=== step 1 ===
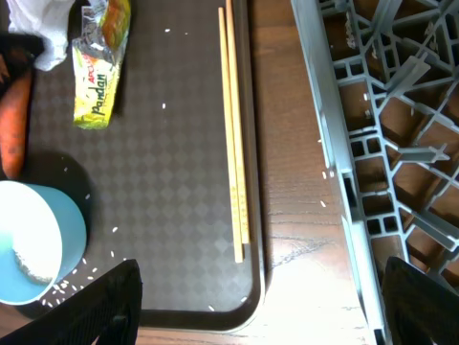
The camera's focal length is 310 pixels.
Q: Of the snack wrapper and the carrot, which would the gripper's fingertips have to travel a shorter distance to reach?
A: The snack wrapper.
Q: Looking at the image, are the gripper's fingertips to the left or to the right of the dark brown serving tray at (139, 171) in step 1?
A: Right.
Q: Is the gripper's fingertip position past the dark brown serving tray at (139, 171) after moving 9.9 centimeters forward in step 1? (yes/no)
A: No.
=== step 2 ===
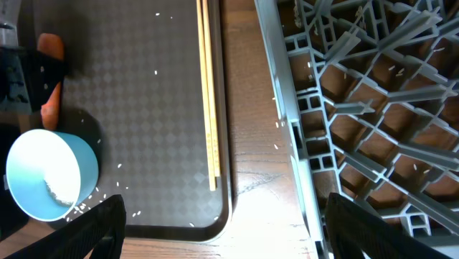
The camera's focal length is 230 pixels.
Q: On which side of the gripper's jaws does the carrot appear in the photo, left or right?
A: Left.
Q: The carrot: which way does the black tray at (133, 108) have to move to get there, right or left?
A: Left.
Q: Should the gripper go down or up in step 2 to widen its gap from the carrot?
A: Down.
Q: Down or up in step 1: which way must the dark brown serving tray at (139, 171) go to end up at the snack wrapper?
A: Up.
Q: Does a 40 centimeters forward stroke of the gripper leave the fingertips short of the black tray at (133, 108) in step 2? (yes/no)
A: No.
